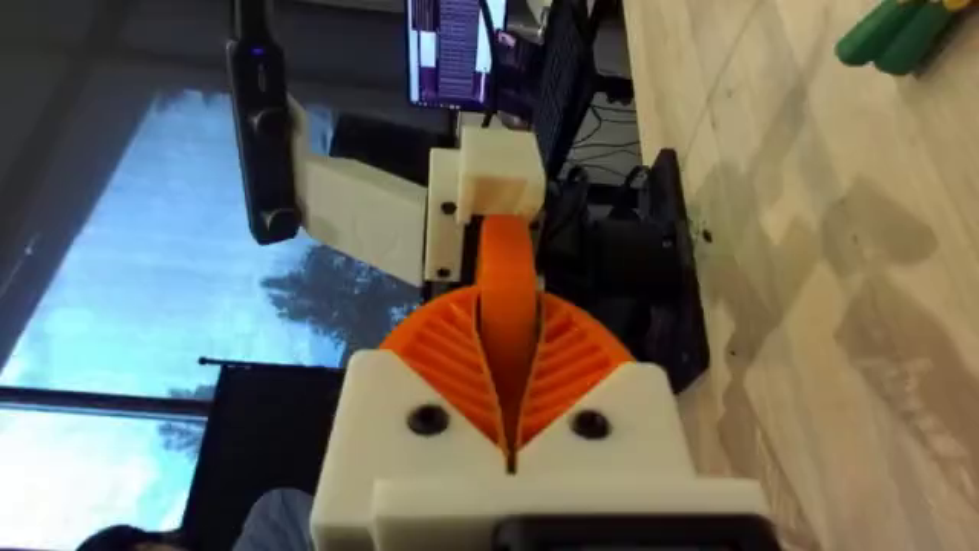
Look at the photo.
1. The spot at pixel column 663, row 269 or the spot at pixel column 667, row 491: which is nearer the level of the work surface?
the spot at pixel column 663, row 269
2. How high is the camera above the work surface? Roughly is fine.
~18cm
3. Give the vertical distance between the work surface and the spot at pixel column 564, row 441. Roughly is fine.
~16cm
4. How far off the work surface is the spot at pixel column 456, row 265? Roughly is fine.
~18cm
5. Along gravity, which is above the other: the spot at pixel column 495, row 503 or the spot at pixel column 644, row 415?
the spot at pixel column 495, row 503
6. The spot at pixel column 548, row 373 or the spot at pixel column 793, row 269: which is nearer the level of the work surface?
the spot at pixel column 793, row 269
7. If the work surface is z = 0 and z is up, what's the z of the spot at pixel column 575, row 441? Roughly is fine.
~16cm
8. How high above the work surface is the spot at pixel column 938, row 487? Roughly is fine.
~0cm
